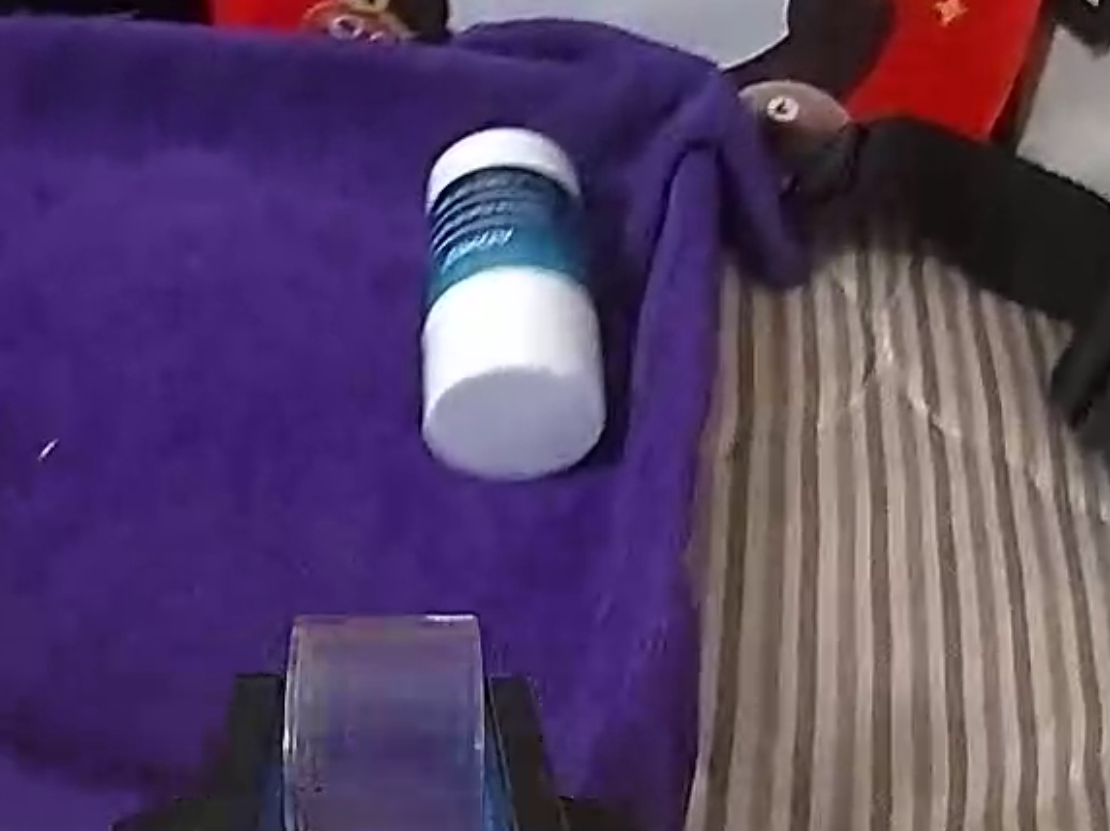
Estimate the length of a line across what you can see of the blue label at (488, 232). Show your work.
Actual size: about 3.2 cm
Edge pixels: (430, 241), (576, 219)
Apparent size = sqrt((576 - 430)^2 + (241 - 219)^2) = 148 px
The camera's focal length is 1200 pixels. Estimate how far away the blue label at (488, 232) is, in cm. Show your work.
Distance from the camera = focal length * actual size / apparent size = 1200 * 3.2 / 148 = 25.9 cm
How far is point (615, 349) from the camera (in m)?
0.26
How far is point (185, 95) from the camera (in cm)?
31.3
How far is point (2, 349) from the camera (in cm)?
28.0
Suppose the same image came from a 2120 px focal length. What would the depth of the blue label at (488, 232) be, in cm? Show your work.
Distance from the camera = focal length * actual size / apparent size = 2120 * 3.2 / 148 = 45.8 cm
